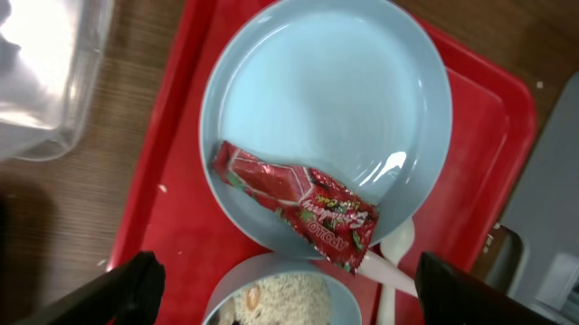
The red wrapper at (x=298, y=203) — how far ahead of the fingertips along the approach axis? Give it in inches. 3.9 in
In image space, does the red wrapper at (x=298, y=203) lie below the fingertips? no
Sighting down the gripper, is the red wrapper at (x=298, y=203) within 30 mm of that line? no
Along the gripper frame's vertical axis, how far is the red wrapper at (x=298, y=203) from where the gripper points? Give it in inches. 1.7 in down
